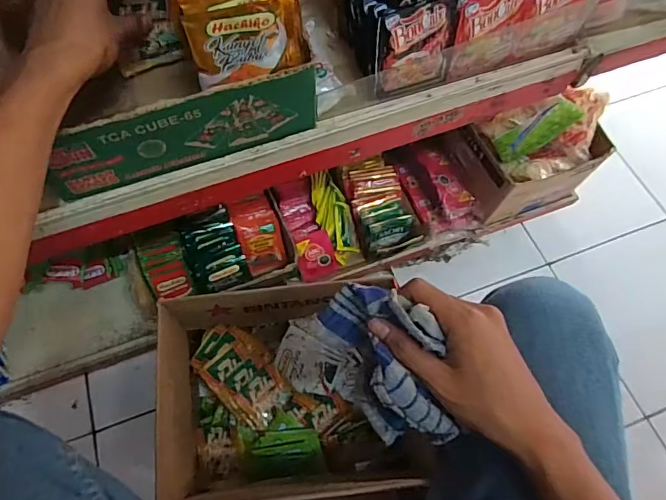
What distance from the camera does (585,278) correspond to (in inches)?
49.94

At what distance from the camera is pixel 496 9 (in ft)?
1.408

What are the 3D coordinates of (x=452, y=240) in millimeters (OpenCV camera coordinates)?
(219, -22, 884)

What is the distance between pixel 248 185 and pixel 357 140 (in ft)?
0.411

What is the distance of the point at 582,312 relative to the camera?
0.414m

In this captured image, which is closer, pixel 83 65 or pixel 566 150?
pixel 83 65

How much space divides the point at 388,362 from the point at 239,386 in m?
0.414

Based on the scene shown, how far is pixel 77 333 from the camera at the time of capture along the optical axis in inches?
31.19

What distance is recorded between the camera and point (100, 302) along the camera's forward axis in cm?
80.6

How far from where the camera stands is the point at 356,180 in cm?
85.2

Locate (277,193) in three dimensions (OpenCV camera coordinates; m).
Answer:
(-0.103, -0.103, 0.815)

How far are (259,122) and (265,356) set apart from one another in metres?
0.429

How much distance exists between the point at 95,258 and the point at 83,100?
398 mm

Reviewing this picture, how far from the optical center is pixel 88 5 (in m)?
0.324

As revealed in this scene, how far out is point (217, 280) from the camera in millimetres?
710

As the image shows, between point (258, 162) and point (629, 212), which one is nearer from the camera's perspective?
point (258, 162)

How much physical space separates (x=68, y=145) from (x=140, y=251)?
407 mm

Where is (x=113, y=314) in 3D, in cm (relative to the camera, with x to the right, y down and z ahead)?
(-39.3, 11.1, 80.7)

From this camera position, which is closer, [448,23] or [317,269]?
[448,23]

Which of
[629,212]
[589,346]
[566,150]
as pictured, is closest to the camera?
[589,346]

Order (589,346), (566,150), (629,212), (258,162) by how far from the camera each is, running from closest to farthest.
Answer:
(589,346), (258,162), (566,150), (629,212)

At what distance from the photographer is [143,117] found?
0.352 metres

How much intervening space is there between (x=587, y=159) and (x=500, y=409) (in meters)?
0.598
